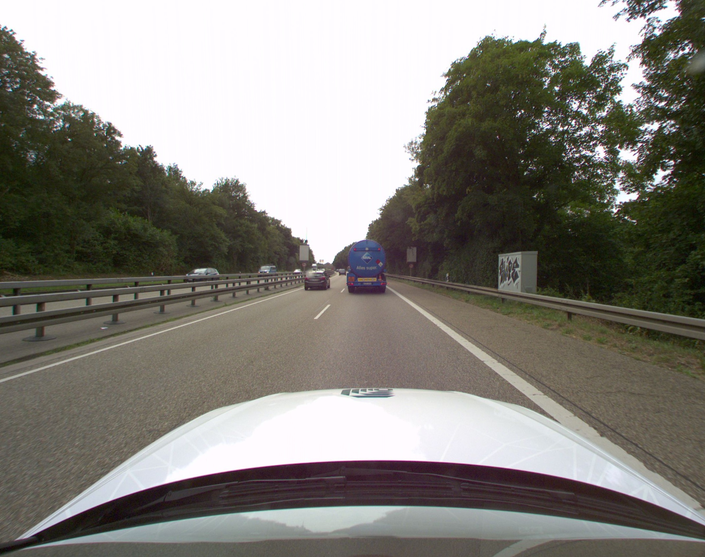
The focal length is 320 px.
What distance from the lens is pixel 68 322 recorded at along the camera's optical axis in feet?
23.8

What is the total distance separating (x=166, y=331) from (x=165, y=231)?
1388 inches

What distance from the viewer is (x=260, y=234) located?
236 ft

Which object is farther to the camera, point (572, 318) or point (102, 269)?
point (102, 269)

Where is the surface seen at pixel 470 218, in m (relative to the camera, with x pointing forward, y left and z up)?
(19.69, -7.52, 3.73)

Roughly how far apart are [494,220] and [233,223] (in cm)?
5153

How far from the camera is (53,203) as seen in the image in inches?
1024

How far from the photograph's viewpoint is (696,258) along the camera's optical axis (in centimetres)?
885

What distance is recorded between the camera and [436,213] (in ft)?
71.7

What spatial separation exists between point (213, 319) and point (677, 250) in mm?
13481

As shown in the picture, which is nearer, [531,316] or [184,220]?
[531,316]

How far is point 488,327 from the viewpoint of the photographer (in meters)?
7.98

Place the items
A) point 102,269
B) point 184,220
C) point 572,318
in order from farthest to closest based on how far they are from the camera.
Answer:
1. point 184,220
2. point 102,269
3. point 572,318

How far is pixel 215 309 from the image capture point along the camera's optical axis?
12926mm

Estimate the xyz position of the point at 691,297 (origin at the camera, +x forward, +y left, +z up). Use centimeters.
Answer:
(925, -1024, -55)

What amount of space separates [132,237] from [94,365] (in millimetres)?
34620

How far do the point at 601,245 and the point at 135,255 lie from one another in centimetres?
4060

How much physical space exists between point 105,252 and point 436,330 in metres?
35.3

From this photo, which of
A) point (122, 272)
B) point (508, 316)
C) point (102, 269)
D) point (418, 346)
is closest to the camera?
point (418, 346)

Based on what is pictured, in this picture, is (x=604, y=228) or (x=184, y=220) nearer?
(x=604, y=228)

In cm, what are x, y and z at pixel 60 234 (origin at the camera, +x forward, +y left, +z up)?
(2633, 2349, 350)

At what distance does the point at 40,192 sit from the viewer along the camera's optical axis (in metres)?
24.9

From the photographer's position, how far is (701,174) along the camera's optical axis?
739 cm
